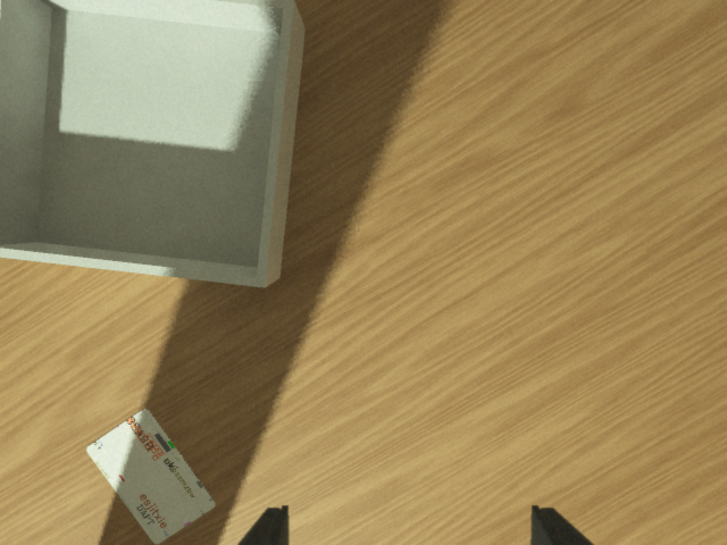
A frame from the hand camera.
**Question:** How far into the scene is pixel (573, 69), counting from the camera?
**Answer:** Approximately 43.1cm

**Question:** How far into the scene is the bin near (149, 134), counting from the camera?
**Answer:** Approximately 43.7cm

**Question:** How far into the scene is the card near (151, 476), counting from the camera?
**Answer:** Approximately 46.1cm

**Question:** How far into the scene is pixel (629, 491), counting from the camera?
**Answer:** Approximately 45.6cm

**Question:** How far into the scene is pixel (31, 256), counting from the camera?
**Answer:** Approximately 38.8cm

